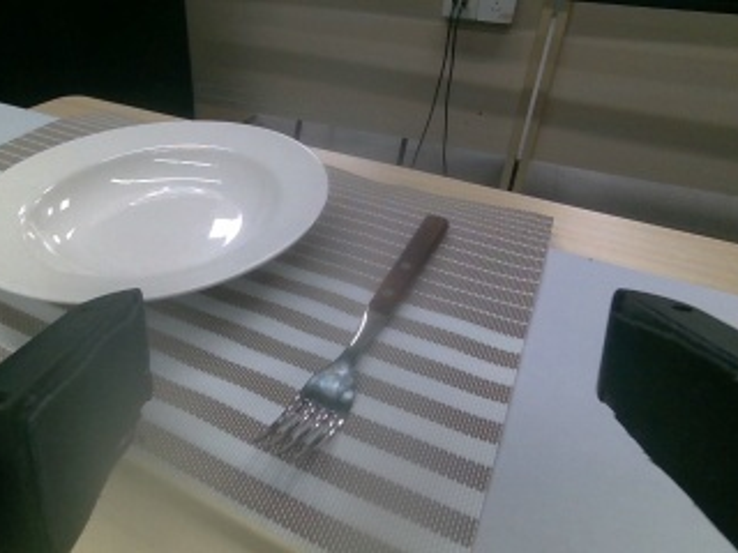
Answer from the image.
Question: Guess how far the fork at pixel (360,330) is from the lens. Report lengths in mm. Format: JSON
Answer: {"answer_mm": 258}

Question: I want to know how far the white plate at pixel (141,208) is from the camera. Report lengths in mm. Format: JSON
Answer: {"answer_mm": 328}

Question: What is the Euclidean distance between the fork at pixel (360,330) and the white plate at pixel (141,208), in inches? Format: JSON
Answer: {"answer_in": 7.1}

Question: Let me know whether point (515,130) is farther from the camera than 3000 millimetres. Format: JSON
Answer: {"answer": false}

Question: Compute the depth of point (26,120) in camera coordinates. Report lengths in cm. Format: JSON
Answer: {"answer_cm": 45.3}

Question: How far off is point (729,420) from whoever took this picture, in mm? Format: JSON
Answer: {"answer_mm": 70}

